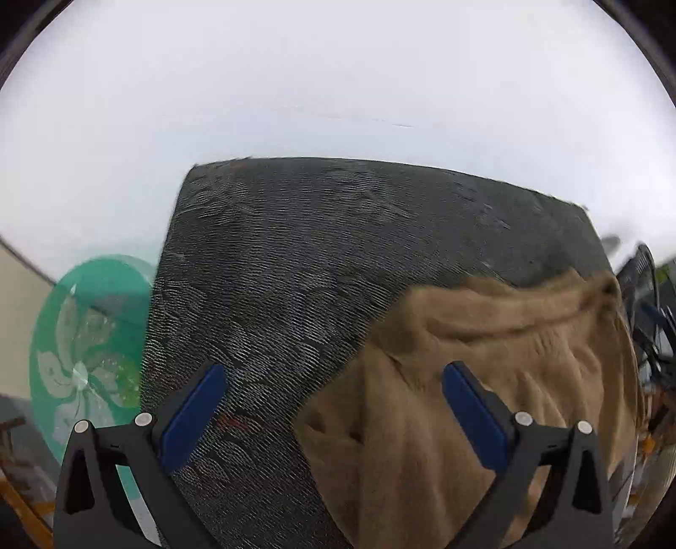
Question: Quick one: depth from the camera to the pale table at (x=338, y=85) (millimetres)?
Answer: The pale table at (x=338, y=85) appears at a camera distance of 198 mm.

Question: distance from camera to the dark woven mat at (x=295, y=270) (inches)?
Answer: The z-distance from the camera to the dark woven mat at (x=295, y=270) is 8.8 in.

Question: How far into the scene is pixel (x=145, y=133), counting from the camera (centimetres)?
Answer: Looking through the camera, pixel (x=145, y=133) is about 19.4 cm away.

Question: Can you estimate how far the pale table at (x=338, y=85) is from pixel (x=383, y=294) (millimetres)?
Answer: A string stretched from pixel (x=383, y=294) to the pale table at (x=338, y=85) would measure 209 mm.

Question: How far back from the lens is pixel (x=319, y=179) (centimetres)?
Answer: The distance from the camera to pixel (x=319, y=179) is 27.3 cm.

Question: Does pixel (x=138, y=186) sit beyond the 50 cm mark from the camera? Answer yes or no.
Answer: no

